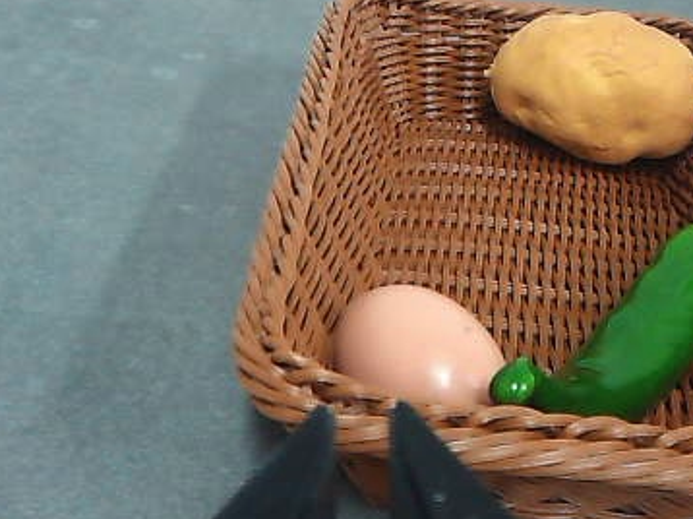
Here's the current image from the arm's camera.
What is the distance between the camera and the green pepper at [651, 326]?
Approximately 0.273 m.

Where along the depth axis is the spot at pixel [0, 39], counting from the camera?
It's about 0.489 m away.

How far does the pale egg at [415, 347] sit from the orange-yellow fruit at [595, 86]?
Looks like 0.182 m.

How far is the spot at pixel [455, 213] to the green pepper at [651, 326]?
I get 0.112 m.

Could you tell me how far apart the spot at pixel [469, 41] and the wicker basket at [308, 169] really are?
About 0.174 m, straight-line.

